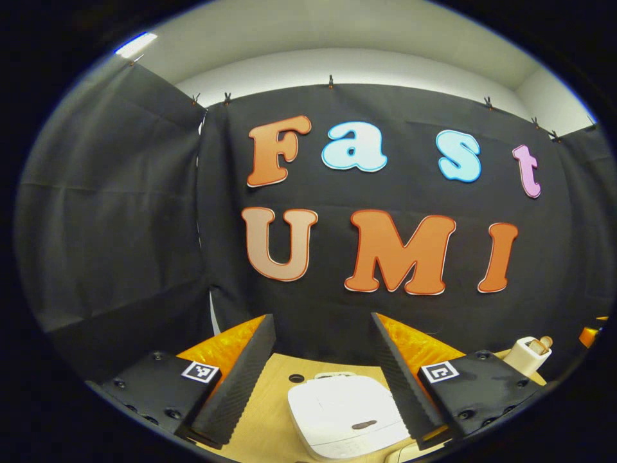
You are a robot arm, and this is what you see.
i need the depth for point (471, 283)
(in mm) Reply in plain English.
Measured from the camera, point (471, 283) is 548 millimetres away.
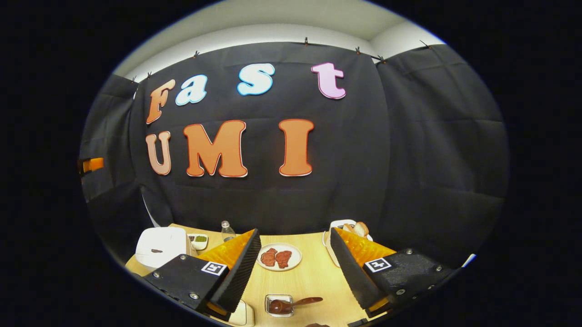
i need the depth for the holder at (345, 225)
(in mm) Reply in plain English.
Measured from the camera, the holder at (345, 225) is 486 millimetres away.
